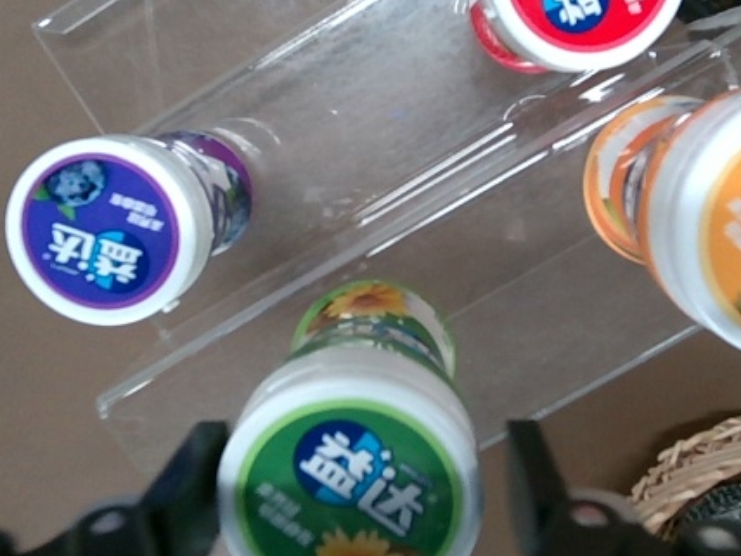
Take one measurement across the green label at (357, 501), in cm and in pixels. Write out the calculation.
True size: about 4.5 cm
Opposite edges: (242, 524), (459, 481)
Apparent size = sqrt((459 - 242)^2 + (524 - 481)^2) = 221 px
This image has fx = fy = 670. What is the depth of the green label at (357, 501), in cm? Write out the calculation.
Depth = focal length * true size / apparent size = 670 * 4.5 / 221 = 13.6 cm
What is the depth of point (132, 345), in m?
0.371
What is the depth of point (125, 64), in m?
0.348
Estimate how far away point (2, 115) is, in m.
0.354
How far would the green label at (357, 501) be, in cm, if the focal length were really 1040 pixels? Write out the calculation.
Depth = focal length * true size / apparent size = 1040 * 4.5 / 221 = 21.2 cm
